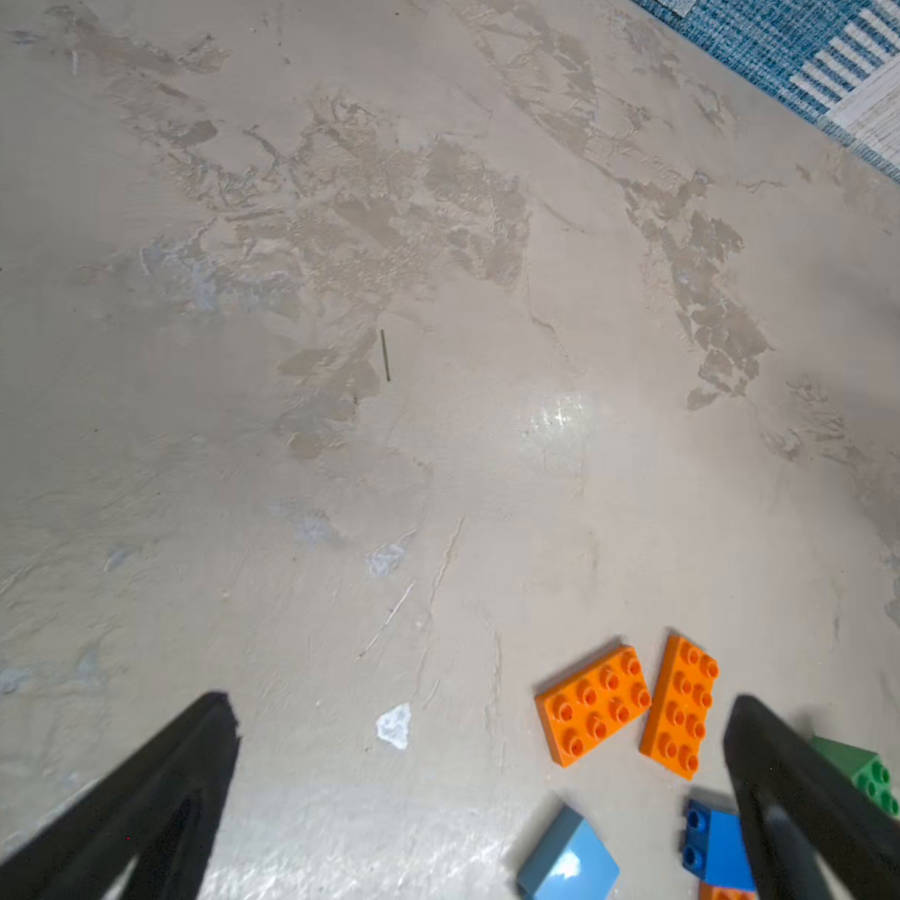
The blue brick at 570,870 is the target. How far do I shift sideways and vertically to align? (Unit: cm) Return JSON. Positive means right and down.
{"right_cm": 3.9, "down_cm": 17.8}
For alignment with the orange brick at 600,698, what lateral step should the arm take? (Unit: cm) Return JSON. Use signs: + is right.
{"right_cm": 6.0}
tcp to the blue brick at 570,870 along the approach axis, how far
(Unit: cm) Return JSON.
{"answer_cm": 5.8}
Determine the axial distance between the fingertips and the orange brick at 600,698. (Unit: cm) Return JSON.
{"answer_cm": 11.3}
